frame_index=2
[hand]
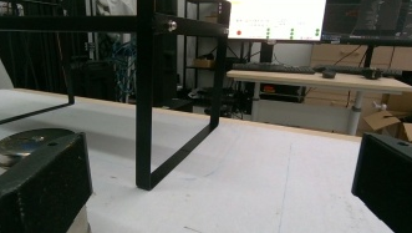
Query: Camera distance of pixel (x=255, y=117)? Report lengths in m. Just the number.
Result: 1.8
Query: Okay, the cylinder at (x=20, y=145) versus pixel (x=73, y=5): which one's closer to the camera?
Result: cylinder at (x=20, y=145)
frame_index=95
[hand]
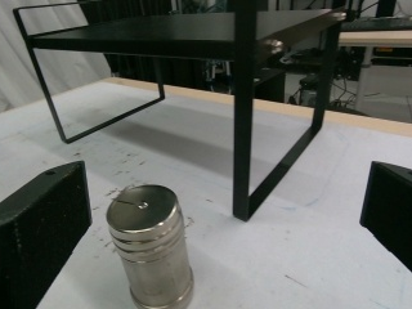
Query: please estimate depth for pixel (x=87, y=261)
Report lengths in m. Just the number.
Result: 0.2
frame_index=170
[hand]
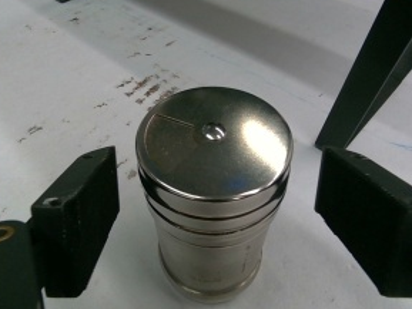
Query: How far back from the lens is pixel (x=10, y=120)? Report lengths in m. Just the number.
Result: 0.2
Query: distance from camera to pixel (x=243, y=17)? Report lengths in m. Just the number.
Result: 0.3
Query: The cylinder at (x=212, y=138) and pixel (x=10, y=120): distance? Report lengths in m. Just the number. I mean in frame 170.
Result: 0.2
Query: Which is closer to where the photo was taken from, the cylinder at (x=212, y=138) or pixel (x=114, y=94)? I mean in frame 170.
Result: cylinder at (x=212, y=138)
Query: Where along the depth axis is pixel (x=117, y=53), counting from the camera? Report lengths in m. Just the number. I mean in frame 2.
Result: 2.4
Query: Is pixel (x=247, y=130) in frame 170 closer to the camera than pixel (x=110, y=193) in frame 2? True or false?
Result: true
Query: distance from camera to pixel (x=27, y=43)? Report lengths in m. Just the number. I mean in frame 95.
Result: 0.3
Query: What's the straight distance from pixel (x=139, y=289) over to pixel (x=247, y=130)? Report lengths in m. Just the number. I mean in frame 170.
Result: 0.1
